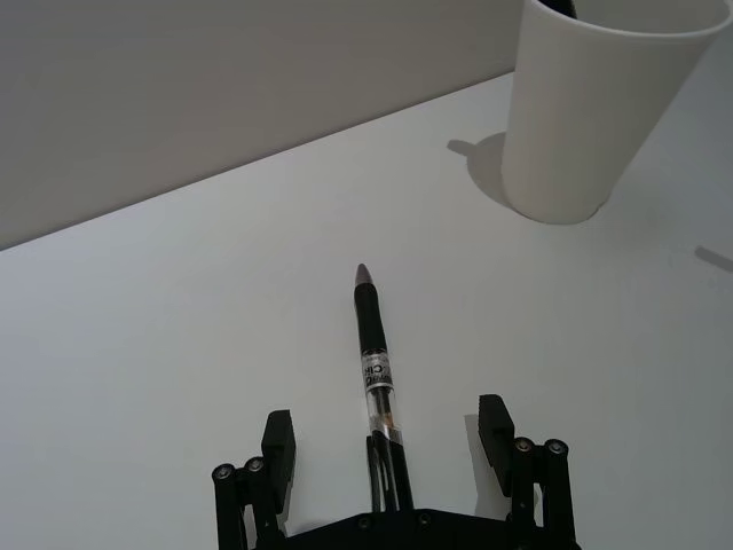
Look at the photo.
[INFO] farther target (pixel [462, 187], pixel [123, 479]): pixel [462, 187]
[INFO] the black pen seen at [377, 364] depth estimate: 19.0 centimeters
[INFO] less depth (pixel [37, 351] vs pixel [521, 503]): pixel [521, 503]
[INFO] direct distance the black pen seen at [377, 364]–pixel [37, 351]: 15.1 centimeters
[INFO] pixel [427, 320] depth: 22.2 centimeters
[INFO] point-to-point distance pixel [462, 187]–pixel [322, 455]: 18.9 centimeters
